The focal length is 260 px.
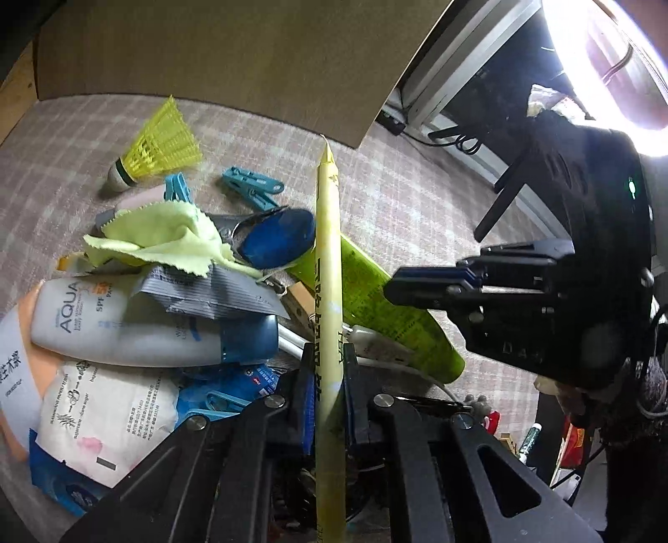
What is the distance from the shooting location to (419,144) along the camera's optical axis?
0.285m

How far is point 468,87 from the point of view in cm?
23.9

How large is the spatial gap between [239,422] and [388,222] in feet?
0.644

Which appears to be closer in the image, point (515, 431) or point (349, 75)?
point (349, 75)

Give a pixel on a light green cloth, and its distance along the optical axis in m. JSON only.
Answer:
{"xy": [163, 238], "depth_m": 0.104}

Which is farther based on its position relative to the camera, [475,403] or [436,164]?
[436,164]

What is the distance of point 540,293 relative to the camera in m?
0.092

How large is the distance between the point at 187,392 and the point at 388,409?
0.098 m

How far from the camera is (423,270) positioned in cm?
14.4

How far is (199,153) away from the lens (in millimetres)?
168

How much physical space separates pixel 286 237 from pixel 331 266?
0.057 metres

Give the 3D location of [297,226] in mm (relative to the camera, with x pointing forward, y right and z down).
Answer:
(159, -20, -36)

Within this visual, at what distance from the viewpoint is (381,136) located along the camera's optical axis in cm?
26.0

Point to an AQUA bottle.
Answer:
[125, 322]

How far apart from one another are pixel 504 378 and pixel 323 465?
24.6 centimetres

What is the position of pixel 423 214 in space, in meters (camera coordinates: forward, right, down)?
(0.241, 0.095, -0.069)

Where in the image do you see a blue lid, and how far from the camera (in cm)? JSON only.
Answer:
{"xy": [280, 238], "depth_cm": 15.6}

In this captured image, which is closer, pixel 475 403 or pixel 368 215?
pixel 475 403

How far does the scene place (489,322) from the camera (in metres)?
0.110

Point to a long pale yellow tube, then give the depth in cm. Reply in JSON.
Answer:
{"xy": [329, 267], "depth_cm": 11.1}

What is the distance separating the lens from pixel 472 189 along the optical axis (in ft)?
0.987
